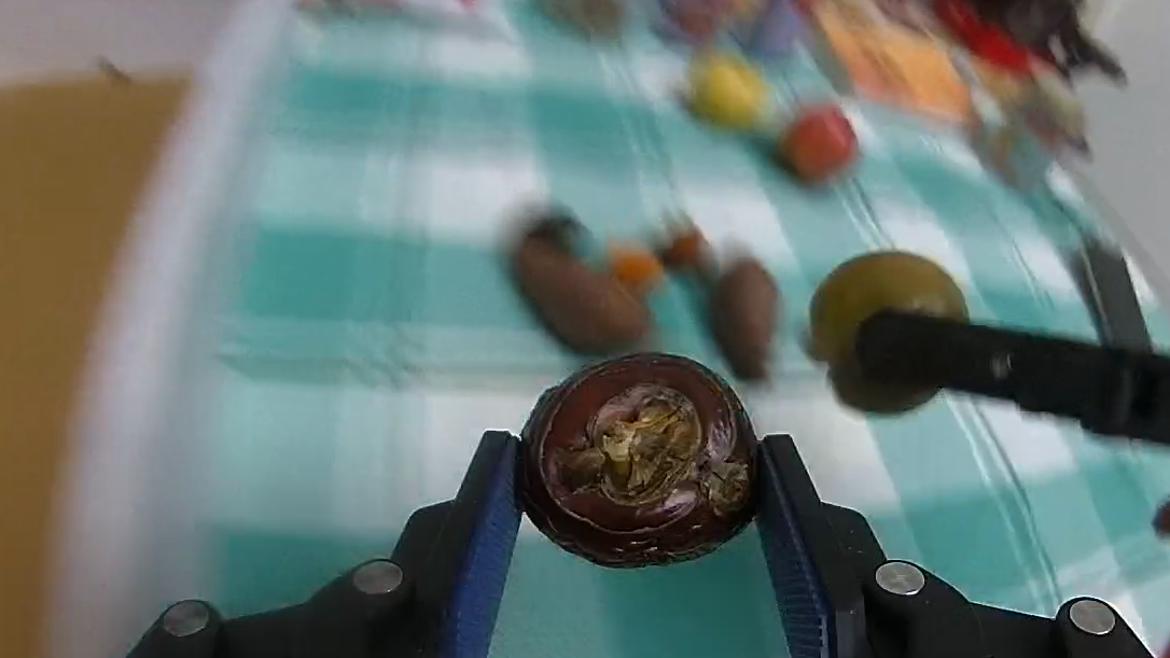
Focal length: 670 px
### Does the right side of the frame lie nearer to the red apple than the left side does?
yes

### Suppose the red apple gets nudged to the right in the picture; would it end up more centred?
no

### A robot reported the red apple as the less distant object compared with the dark purple-brown round fruit at x=639, y=453. Was that report accurate?
no

